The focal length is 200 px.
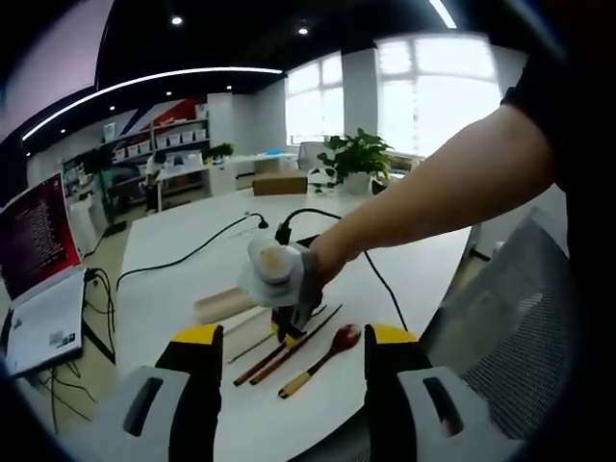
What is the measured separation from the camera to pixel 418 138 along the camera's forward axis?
1.964 m

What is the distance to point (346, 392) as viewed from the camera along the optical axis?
220 millimetres

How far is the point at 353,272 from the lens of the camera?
475 millimetres

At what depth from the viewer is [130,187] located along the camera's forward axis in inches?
146.50

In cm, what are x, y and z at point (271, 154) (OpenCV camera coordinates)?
(-47.5, -132.7, 320.8)

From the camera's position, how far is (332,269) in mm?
243

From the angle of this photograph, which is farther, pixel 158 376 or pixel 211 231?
pixel 211 231

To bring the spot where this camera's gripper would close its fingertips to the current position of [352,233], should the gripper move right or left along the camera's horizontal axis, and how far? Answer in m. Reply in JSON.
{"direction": "right", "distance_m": 0.063}

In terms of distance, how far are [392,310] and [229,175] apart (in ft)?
9.644

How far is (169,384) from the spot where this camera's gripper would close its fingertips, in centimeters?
9.0

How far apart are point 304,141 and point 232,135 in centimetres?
305.1

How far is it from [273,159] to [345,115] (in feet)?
4.361

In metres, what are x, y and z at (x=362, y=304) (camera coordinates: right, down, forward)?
(0.125, 0.143, 0.380)

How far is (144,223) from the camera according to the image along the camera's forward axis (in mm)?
797

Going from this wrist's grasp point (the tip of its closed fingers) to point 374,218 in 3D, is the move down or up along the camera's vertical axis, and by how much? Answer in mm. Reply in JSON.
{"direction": "up", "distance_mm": 68}

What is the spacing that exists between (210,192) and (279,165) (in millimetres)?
1162

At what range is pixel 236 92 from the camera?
174.03 inches

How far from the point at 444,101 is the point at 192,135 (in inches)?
208.37

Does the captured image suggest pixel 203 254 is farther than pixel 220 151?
No

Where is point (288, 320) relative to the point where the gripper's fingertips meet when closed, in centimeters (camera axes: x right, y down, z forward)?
(-1.4, 7.2, 14.4)

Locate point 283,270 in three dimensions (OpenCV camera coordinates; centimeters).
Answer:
(-1.5, 3.4, 18.3)

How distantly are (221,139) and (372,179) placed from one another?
4.949 meters

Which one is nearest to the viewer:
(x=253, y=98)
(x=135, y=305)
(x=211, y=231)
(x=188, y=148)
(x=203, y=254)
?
(x=135, y=305)

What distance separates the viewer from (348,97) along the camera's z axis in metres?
2.505

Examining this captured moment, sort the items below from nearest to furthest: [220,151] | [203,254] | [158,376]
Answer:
1. [158,376]
2. [203,254]
3. [220,151]

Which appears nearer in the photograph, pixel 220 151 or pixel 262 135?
pixel 220 151

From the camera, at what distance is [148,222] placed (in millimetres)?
803
